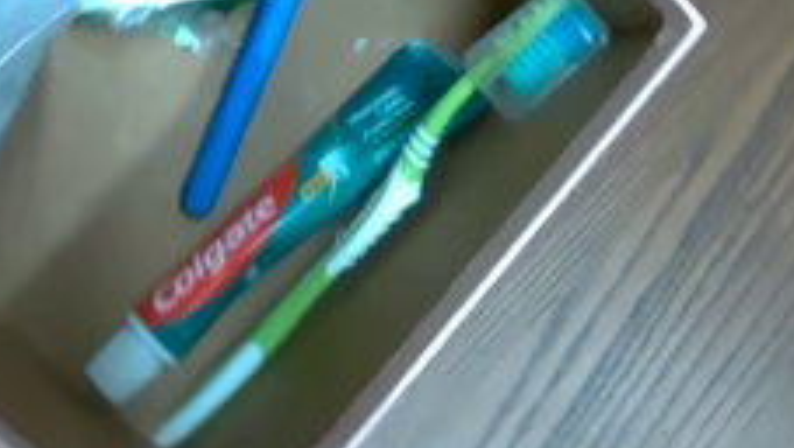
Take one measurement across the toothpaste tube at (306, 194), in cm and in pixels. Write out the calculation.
Actual span ~ 14.6 cm
Endpoints: (104, 391), (445, 60)
Span in pixels = sqrt((445 - 104)**2 + (391 - 60)**2) = 475 px
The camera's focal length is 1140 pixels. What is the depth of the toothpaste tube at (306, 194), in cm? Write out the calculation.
Depth = focal length * actual span / span in pixels = 1140 * 14.6 / 475 = 35.0 cm
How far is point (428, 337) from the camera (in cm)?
27.4
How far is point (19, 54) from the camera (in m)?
0.234
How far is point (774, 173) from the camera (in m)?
0.406
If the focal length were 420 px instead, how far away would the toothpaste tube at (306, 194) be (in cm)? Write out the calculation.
Depth = focal length * actual span / span in pixels = 420 * 14.6 / 475 = 12.9 cm
